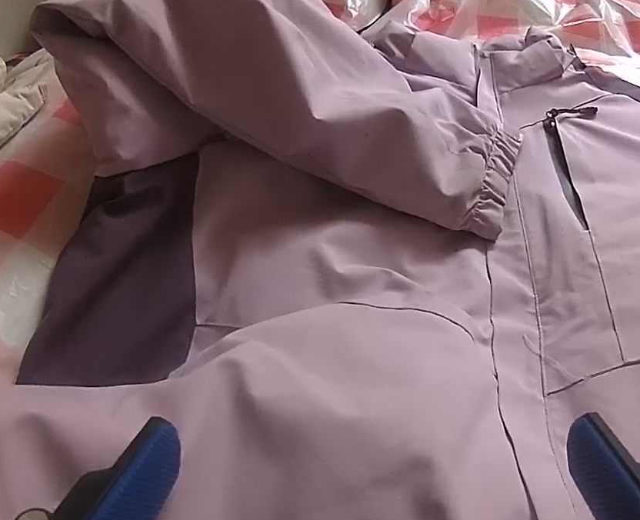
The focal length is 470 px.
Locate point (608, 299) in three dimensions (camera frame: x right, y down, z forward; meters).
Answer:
(0.168, 0.021, 0.242)

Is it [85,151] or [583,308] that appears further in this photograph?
[85,151]

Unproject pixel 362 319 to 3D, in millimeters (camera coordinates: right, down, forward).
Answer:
(20, 28, 221)

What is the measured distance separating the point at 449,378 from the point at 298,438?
0.232 ft

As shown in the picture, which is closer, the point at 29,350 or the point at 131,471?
the point at 131,471

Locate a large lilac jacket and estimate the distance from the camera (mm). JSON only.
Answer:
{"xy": [370, 252], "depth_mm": 302}

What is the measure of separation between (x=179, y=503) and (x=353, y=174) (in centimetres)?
23.4

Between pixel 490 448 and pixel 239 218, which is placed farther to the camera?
pixel 239 218

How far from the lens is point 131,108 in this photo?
26.4 centimetres

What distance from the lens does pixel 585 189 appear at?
0.326 m

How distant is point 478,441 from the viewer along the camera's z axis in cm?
16.4

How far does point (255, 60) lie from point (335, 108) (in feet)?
0.198

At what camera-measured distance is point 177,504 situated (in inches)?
5.07

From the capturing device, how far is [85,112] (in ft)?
0.841

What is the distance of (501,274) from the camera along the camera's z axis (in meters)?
0.298

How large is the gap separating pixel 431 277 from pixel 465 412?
0.449 ft

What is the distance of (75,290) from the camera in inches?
9.82

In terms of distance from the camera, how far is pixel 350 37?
36.9cm
